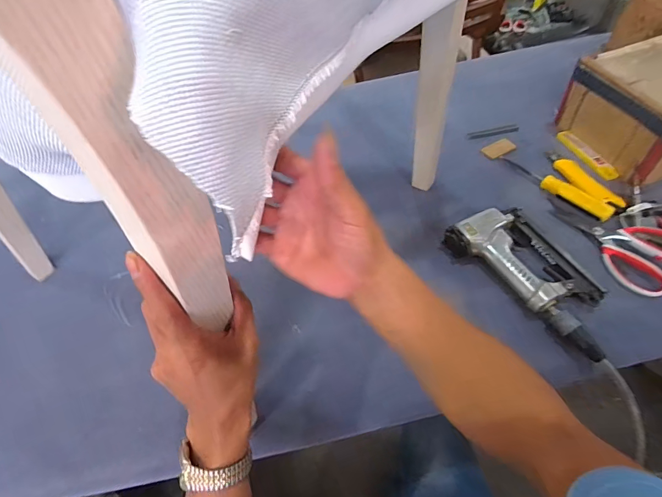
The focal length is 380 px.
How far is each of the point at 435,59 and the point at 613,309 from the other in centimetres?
47.6

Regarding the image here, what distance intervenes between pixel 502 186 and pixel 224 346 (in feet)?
1.99

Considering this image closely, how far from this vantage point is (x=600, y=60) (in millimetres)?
699

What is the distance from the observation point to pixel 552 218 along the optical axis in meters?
0.66

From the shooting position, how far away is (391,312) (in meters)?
0.31

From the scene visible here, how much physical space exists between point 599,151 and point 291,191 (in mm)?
691

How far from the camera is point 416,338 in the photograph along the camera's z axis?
311 millimetres

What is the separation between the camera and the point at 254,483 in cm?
102.8

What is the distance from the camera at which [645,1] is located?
0.78 meters

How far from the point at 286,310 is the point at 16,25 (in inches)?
19.50

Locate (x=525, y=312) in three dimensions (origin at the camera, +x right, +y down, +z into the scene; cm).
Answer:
(27.5, 9.0, 54.6)

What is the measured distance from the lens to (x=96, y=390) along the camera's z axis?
53.6 centimetres

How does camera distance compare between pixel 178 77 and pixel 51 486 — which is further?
pixel 51 486

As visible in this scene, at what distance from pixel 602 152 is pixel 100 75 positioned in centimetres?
82.0

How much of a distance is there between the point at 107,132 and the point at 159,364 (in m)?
0.19

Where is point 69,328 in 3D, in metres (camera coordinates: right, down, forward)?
(-0.399, 0.123, 0.577)

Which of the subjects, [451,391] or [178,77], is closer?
[178,77]

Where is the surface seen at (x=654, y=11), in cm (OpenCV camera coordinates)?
(63.4, -46.4, 77.4)

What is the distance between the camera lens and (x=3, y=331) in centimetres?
58.7

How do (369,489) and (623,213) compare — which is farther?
(369,489)

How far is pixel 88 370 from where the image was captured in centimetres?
54.7

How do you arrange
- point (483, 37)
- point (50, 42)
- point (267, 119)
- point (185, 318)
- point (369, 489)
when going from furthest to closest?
point (483, 37)
point (369, 489)
point (185, 318)
point (267, 119)
point (50, 42)

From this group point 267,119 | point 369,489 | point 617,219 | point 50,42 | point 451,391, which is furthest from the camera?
point 369,489
